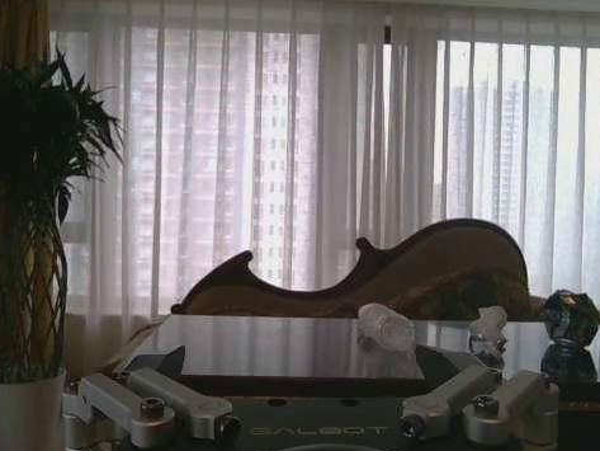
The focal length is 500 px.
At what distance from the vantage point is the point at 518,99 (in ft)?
10.17

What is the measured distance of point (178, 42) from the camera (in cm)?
289.0

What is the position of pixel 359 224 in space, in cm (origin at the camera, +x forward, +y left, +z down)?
(299.8, -35.2, -0.7)

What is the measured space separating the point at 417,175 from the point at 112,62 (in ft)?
6.28

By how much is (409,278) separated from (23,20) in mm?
2448

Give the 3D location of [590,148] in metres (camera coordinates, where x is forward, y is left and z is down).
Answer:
(3.135, -1.770, -0.471)

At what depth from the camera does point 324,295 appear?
236.8cm

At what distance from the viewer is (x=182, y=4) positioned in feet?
9.47

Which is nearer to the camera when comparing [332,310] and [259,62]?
[332,310]

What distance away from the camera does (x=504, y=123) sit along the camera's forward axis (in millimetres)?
3092

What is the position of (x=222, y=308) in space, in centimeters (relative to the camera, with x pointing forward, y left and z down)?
(225.3, 35.2, 37.5)

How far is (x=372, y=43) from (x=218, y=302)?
1.80m

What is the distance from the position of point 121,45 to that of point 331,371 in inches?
107.03

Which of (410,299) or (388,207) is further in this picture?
(388,207)

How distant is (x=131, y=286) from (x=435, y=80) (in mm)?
2180

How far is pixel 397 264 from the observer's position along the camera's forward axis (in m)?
2.39

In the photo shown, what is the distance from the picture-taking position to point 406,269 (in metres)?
2.37

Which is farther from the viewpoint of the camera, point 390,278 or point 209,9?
point 209,9

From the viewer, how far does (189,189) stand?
9.489 feet

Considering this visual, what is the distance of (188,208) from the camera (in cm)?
289.1

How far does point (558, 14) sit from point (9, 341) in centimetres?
351.5
